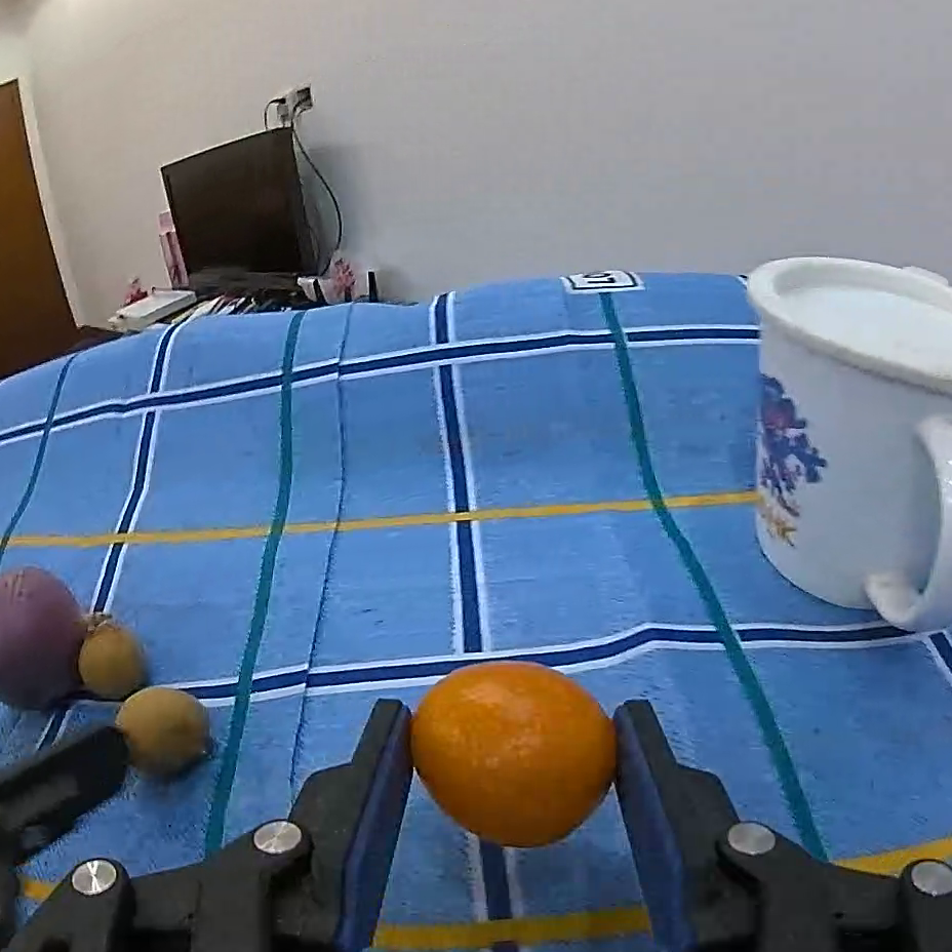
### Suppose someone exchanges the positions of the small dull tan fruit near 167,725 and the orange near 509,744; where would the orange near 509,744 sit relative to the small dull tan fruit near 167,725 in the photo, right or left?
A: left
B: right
A

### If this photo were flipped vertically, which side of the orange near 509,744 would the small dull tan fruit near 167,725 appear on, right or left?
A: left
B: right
A

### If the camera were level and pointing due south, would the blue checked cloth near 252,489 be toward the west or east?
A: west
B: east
B

